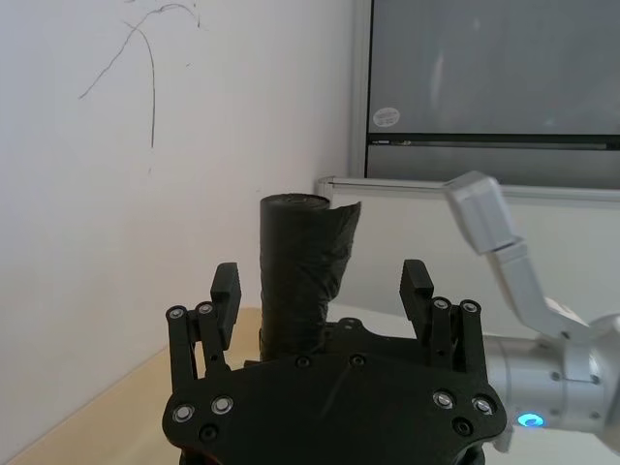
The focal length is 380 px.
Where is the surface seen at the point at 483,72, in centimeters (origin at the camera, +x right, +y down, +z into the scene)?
(41.0, -36.8, 90.1)

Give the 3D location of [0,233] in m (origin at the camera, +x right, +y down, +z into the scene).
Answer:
(-0.216, 0.005, 0.262)

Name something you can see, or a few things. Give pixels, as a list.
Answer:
- bag [304, 262]

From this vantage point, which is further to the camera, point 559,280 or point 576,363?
point 559,280

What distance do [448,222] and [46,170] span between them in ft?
2.236

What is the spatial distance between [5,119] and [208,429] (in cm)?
26.5

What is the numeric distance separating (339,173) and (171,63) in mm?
630

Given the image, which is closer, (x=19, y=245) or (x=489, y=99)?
(x=19, y=245)

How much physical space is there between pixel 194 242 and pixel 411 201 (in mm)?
481

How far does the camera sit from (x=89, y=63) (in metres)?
0.301

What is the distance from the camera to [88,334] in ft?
1.143

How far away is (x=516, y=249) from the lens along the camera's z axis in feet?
0.740

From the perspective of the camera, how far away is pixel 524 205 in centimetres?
71.5

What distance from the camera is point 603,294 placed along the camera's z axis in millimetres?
706

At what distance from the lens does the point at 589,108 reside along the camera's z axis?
0.849 meters

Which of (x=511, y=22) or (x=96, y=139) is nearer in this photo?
(x=96, y=139)

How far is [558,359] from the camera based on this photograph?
247 millimetres

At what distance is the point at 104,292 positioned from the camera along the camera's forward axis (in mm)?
353
